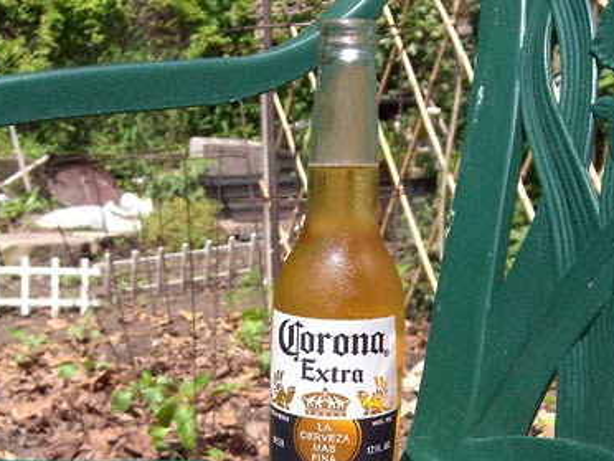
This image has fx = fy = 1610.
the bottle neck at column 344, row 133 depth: 727 mm
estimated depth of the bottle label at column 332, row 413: 721 mm
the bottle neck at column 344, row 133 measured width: 29 mm
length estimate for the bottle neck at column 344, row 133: 96 mm
